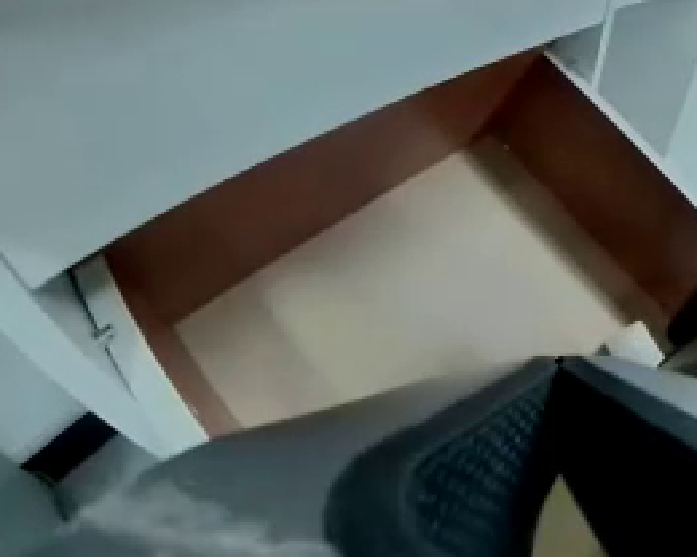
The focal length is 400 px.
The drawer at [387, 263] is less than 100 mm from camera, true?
no

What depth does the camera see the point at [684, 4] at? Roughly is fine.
The point at [684, 4] sits about 390 mm away.

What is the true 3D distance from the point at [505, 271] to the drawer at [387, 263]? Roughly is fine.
roughly 82 mm

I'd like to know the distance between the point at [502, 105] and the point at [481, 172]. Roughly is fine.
56 mm or so.

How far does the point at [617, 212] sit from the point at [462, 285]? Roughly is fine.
My estimate is 128 mm.

